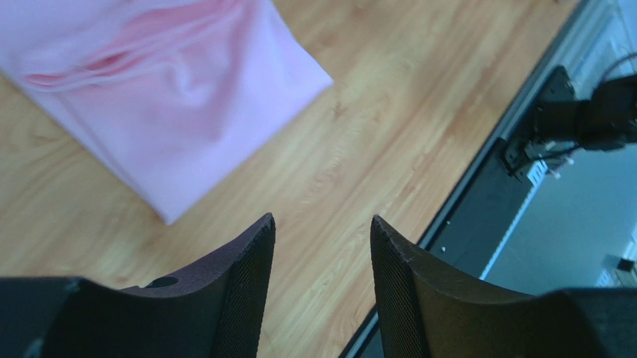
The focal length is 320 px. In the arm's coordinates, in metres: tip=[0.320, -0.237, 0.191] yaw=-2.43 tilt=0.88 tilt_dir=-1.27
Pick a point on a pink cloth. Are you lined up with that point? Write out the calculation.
Pink cloth: pixel (173, 80)
Where the gripper would land if lowered vertically: (240, 185)
Offset right in the image ≈ -0.057 m
Offset up in the image ≈ 0.091 m
Image right, in the arm's axes = (cos(yaw), sin(yaw)) = (cos(-2.43), sin(-2.43)) = (-0.757, -0.653)
Image up, in the arm's axes = (-sin(yaw), cos(yaw)) = (0.653, -0.757)
Move = offset right × image right + offset up × image up = -0.057 × (-0.757, -0.653) + 0.091 × (0.653, -0.757) = (0.103, -0.032) m
Goal = tip + move = (0.320, -0.237) + (0.103, -0.032) = (0.423, -0.269) m
Distance to move = √(0.103² + (-0.032)²) = 0.108 m
Lined up (within 0.02 m)? 0.108 ≥ 0.02, so no
